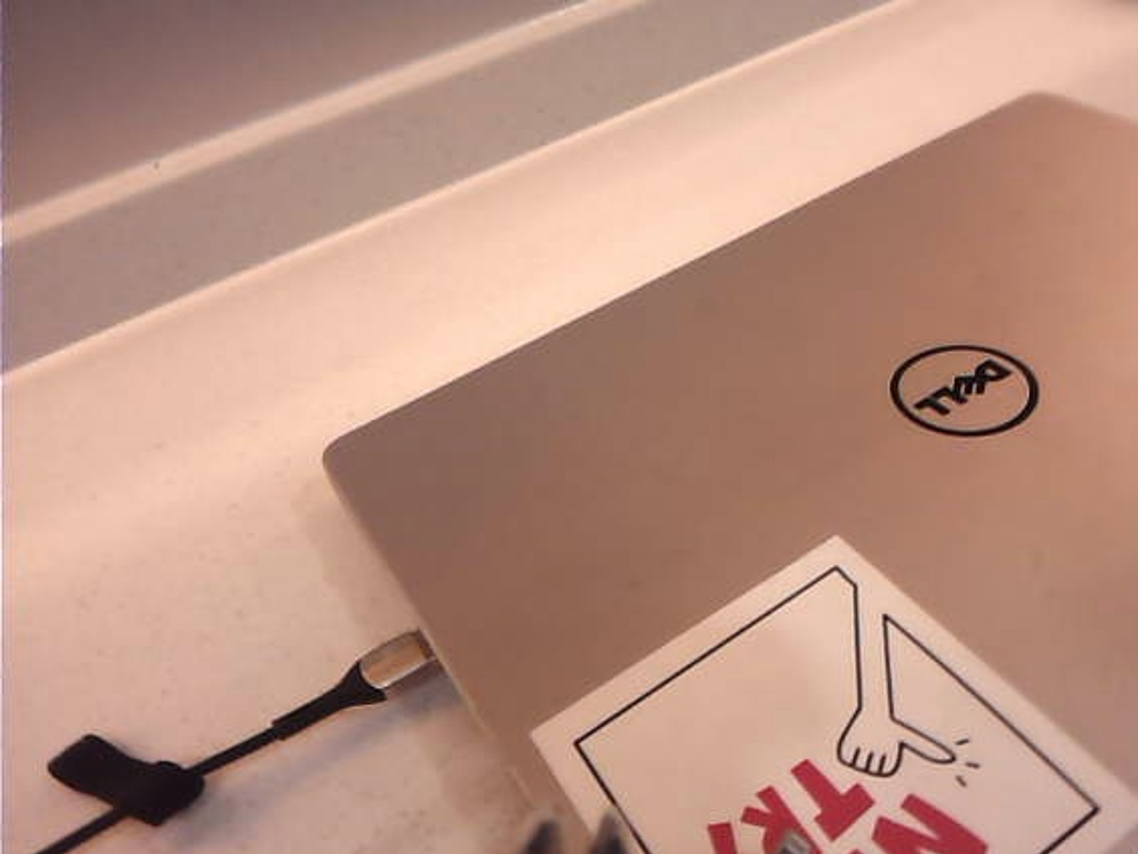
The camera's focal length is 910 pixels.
Need to know the nearer one: the red-lettered sticker or the black strap. the red-lettered sticker
Hey, how wide's the black strap? (in mm) Roughly is fine. around 14 mm
how far away is the plug from the camera in this shot
(in mm) Roughly is fine. around 235 mm
